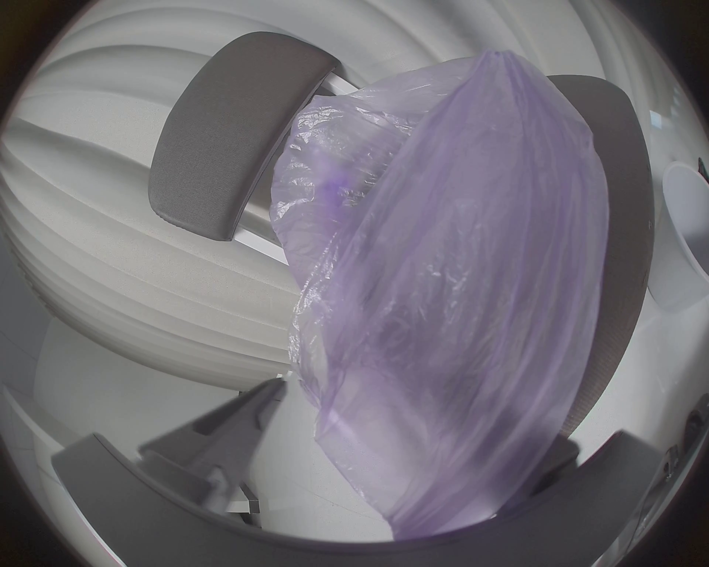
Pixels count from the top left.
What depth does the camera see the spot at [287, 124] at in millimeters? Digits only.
255
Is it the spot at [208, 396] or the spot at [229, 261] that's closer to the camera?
spot at [229, 261]
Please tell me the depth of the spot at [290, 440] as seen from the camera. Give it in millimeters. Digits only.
959
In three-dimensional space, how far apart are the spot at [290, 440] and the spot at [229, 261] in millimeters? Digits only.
1210
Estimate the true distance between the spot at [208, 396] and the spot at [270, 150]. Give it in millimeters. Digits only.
2391
